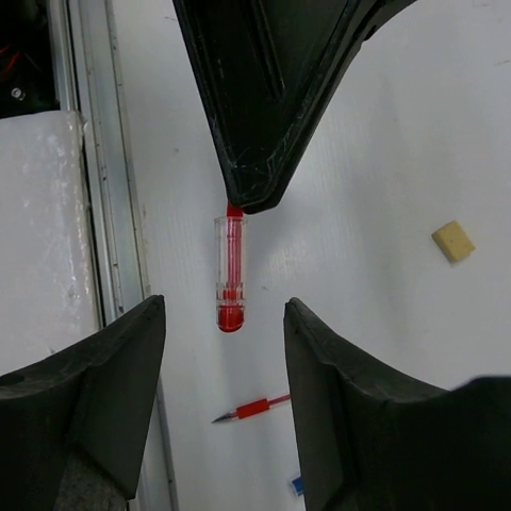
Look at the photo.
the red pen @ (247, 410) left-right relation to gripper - right
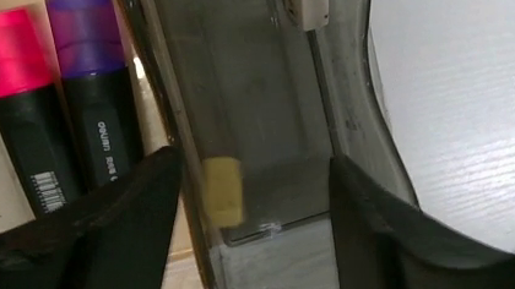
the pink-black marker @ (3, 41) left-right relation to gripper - left
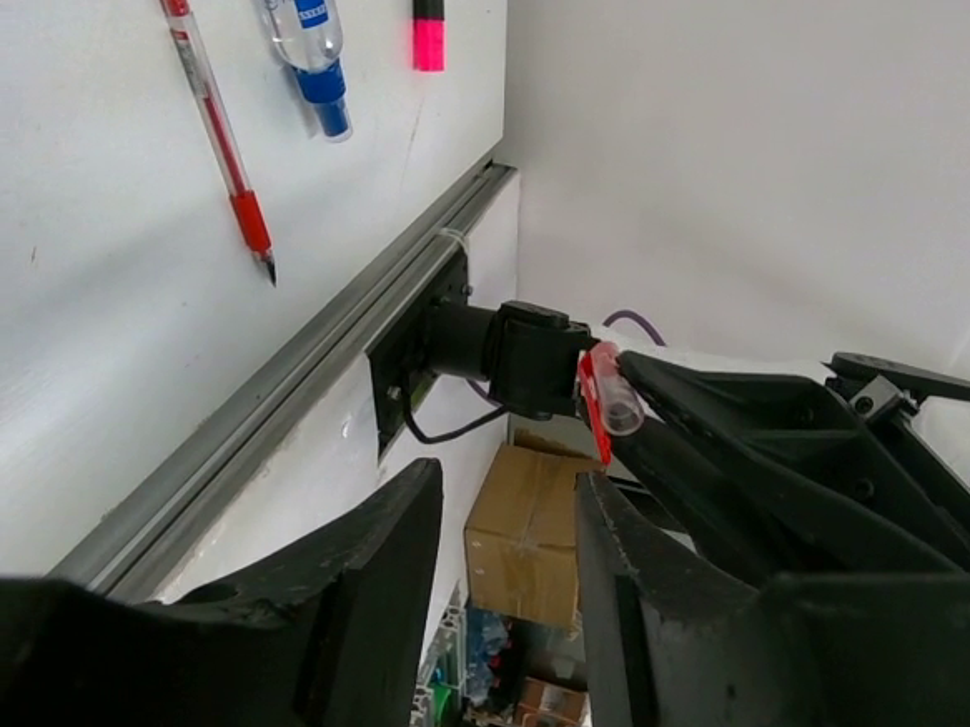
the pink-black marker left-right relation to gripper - left
